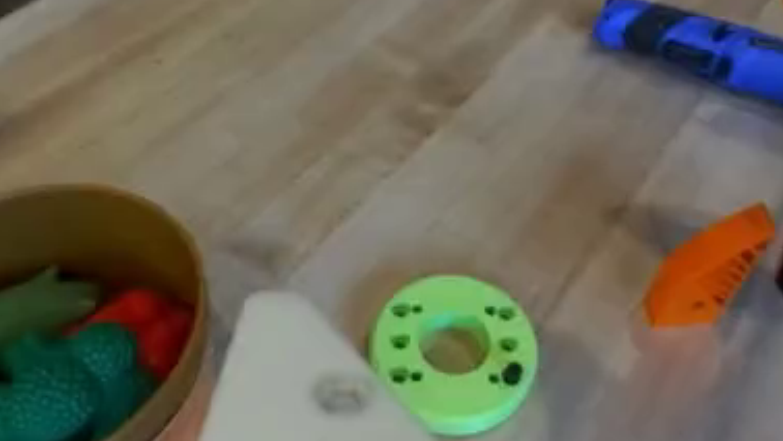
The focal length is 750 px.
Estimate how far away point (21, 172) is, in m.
0.483
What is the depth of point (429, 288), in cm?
42.2
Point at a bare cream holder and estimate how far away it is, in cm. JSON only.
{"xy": [299, 435], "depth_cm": 10.1}
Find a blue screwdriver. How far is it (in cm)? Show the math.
Pixel: (734, 52)
Edges: (732, 92), (750, 28)
Size in pixels = √((750 - 732)² + (92 - 28)²) = 66 px
Actual size ≈ 4.7 cm
Depth = focal length · actual size / size in pixels = 750 · 4.7 / 66 = 53.4 cm
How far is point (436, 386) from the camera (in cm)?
38.6
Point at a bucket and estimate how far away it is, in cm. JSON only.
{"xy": [9, 350], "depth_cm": 30.9}
